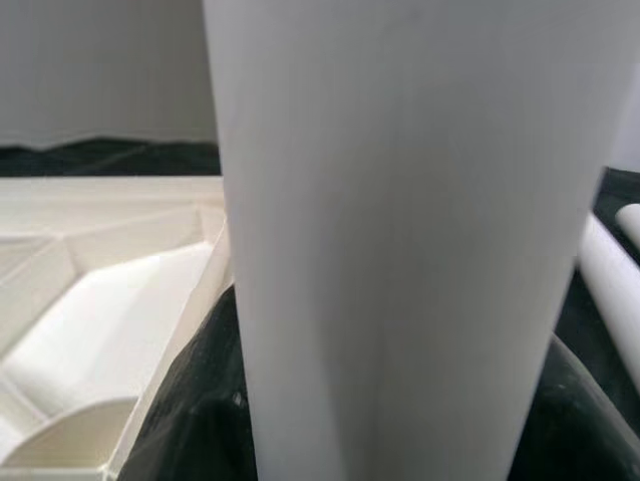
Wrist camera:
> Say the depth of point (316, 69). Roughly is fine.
0.05 m
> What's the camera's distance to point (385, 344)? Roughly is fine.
0.05 m
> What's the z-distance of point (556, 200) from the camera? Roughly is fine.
0.05 m
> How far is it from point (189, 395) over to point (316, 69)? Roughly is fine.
0.05 m
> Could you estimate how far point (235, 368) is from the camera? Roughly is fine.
0.06 m
